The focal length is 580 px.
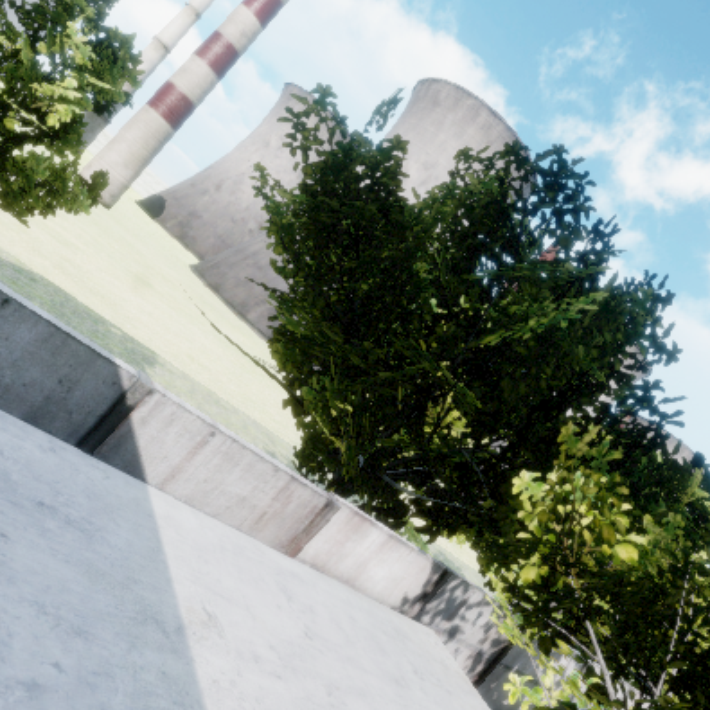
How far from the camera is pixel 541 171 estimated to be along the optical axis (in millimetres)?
7586

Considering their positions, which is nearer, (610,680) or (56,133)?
(610,680)

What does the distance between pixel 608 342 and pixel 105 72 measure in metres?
11.4

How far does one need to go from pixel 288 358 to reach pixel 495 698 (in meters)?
7.73

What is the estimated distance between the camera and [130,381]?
5.45 metres

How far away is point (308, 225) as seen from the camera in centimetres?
811

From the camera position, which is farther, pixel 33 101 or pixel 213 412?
pixel 213 412

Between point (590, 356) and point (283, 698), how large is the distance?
7.04 metres

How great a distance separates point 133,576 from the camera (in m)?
3.20

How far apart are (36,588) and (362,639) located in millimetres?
3027

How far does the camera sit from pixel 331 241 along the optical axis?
28.1 feet

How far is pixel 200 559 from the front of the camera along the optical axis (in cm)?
392

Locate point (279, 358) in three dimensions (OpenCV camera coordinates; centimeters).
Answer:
(-127, 6, 972)

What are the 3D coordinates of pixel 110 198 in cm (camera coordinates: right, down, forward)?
(-2682, -1717, 6321)

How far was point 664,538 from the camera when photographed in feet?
27.8

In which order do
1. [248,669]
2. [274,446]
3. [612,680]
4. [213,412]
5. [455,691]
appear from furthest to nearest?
[274,446] → [213,412] → [612,680] → [455,691] → [248,669]

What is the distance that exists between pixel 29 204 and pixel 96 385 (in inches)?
359

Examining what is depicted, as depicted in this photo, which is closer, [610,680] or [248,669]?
[248,669]

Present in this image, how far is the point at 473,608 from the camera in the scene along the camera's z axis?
971cm

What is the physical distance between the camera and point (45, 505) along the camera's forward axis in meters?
3.14

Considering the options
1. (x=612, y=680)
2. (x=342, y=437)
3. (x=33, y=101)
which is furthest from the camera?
(x=33, y=101)

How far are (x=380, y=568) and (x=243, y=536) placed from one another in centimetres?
399

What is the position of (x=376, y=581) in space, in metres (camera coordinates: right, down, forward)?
(0.31, 3.27, 8.33)
